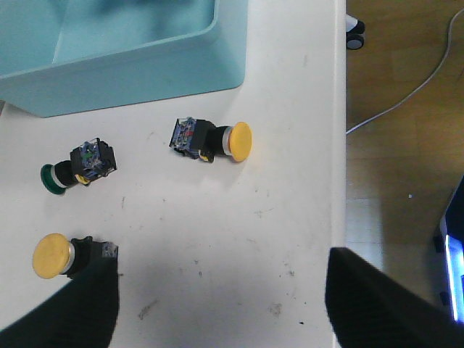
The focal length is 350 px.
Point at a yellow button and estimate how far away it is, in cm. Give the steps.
Location: (51, 259)
Edge pixels: (51, 234), (51, 278)
Size in the image = 278 - 234 = 44 px
Real size ≈ 3.6 cm
Distance = focal length · real size / size in the image = 350 · 3.6 / 44 = 28.6 cm
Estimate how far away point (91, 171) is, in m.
0.391
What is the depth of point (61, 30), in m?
0.523
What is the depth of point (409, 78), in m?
1.134
